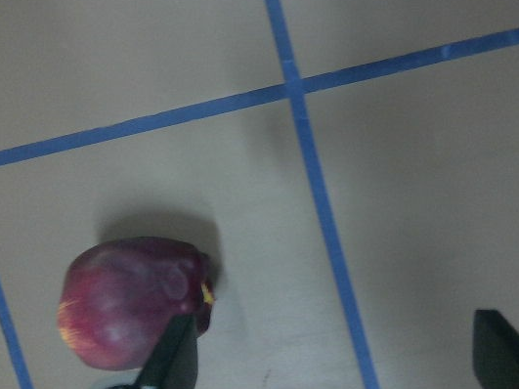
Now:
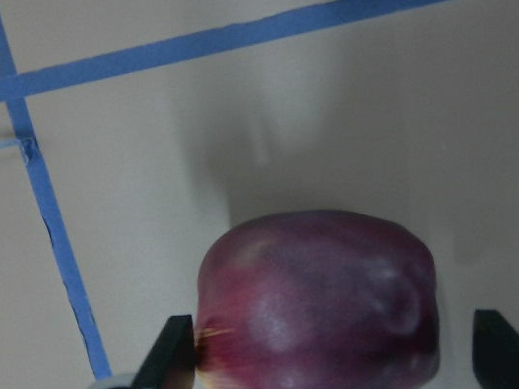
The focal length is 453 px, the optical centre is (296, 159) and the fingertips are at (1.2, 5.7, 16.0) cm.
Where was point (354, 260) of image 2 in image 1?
[150, 261]
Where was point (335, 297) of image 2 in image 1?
[137, 281]
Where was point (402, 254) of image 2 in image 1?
[178, 256]
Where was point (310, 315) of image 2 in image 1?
[122, 291]
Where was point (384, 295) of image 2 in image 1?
[166, 279]
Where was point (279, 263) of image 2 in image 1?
[108, 265]
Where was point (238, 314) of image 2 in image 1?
[82, 292]
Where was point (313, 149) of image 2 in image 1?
[148, 201]
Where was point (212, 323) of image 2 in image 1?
[67, 298]
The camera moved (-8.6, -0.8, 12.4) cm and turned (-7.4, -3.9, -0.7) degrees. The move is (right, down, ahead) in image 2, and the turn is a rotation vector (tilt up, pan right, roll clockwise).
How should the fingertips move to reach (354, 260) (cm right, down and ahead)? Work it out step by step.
Same point in image 1: (150, 261)
Lens distortion: small
Corrected for the turn = (150, 261) rotated by (7.4, 3.9, 0.7) degrees = (185, 198)
Disparity in x = 185 − 354 = -169 px
Pixels from centre = 185 − 296 = -111 px
Depth = (focal length × move right − pixels from centre × move ahead) ÷ disparity = (453 × (-8.6) − (-111) × 12.4) ÷ (-169) = (-3895.8 − (-1376.4)) ÷ (-169) = -2519.4 ÷ (-169) = 14.9 cm
Right of the camera = (x − centre x) × depth ÷ focal length = (354 − 296) × 14.9 ÷ 453 = 1.9 cm
Down from the camera = (y − centre y) × depth ÷ focal length = (260 − 159) × 14.9 ÷ 453 = 3.3 cm
From the fingertips = (right, down, depth) − fingertips = (1.9, 3.3, 14.9) − (1.2, 5.7, 16.0) = (0.7, -2.4, -1.1) cm
If I closed now, would that point be between the fingertips? no
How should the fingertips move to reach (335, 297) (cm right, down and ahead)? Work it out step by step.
Same point in image 1: (137, 281)
Lens distortion: small
Corrected for the turn = (137, 281) rotated by (7.4, 3.9, 0.7) degrees = (173, 216)
Disparity in x = 173 − 335 = -162 px
Pixels from centre = 173 − 296 = -123 px
Depth = (focal length × move right − pixels from centre × move ahead) ÷ disparity = (453 × (-8.6) − (-123) × 12.4) ÷ (-162) = (-3895.8 − (-1525.2)) ÷ (-162) = -2370.6 ÷ (-162) = 14.6 cm
Right of the camera = (x − centre x) × depth ÷ focal length = (335 − 296) × 14.6 ÷ 453 = 1.3 cm
Down from the camera = (y − centre y) × depth ÷ focal length = (297 − 159) × 14.6 ÷ 453 = 4.4 cm
From the fingertips = (right, down, depth) − fingertips = (1.3, 4.4, 14.6) − (1.2, 5.7, 16.0) = (0.1, -1.3, -1.4) cm
If I closed now, would that point be between the fingertips? maybe
